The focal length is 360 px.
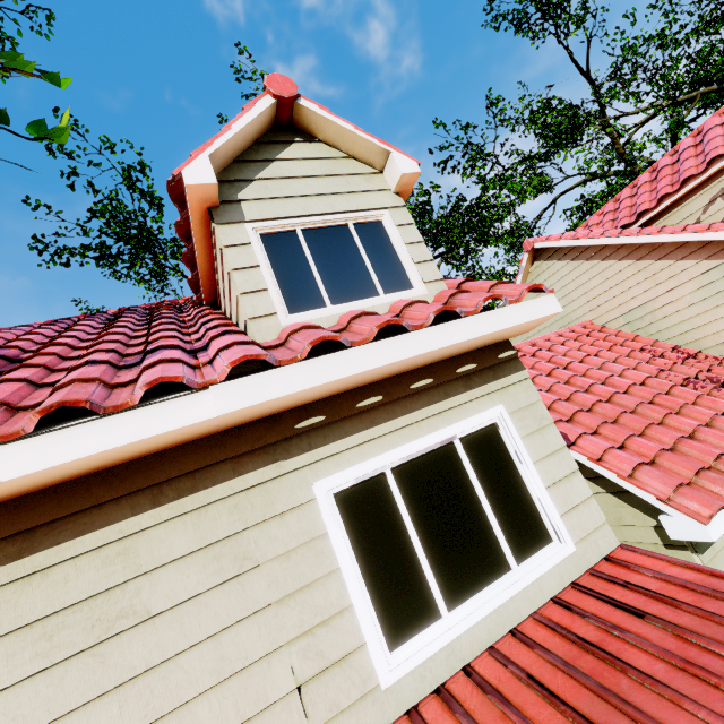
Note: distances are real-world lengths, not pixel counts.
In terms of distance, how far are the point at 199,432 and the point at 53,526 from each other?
3.17ft

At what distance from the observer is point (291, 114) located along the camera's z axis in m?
3.98

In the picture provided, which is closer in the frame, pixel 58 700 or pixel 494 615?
pixel 58 700

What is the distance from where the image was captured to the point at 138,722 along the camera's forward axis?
2004 millimetres

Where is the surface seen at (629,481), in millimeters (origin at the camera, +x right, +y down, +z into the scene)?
(3687, 1645, 4988)

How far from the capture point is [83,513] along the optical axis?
228 centimetres

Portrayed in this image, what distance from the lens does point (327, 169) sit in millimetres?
3996

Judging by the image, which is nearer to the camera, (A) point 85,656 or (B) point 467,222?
(A) point 85,656

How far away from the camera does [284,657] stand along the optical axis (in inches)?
91.0

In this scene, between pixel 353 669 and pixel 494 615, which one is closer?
pixel 353 669

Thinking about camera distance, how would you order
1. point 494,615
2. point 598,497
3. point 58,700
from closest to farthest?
point 58,700
point 494,615
point 598,497

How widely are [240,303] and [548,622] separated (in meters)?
3.50

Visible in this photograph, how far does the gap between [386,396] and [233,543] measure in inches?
63.4

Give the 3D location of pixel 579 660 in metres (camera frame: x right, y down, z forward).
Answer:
(1.43, 1.96, 2.38)

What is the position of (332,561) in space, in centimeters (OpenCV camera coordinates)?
(-21, 143, 259)

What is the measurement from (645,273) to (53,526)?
11.4m

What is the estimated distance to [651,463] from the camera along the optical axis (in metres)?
5.25

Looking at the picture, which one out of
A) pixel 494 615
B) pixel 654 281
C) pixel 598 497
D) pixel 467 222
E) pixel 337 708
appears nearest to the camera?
pixel 337 708

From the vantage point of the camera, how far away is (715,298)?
7750 millimetres

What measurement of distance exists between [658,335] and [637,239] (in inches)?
94.3

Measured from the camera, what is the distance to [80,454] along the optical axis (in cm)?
198

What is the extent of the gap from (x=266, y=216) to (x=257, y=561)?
9.72ft

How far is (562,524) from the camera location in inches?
128
